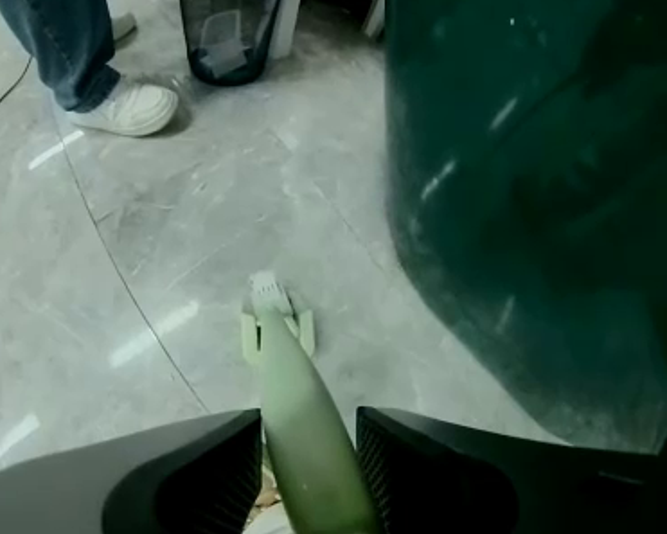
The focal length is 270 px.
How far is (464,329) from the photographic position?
19.31 inches

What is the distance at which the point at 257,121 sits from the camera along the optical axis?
21.47 inches

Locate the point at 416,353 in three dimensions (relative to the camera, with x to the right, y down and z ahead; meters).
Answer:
(0.163, 0.167, 0.508)

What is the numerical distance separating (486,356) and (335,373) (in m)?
0.314

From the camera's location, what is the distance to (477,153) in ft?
0.758

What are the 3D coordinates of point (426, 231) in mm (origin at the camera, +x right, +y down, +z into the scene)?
(129, -50, 367)

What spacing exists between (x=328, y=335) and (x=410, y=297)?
0.187 metres

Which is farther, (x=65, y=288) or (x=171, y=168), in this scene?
(x=171, y=168)

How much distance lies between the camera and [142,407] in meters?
0.344

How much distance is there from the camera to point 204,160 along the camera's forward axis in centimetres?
48.6

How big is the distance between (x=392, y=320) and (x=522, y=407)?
1.406 ft

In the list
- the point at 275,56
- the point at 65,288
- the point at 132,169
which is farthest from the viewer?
the point at 275,56

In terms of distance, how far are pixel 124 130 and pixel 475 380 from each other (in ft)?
2.984

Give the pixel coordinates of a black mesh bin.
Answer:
[232,4]

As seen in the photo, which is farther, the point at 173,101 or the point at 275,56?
the point at 275,56

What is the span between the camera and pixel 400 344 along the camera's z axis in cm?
50.3

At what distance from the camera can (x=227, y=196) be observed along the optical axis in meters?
0.480

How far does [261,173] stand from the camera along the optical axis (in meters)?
0.513
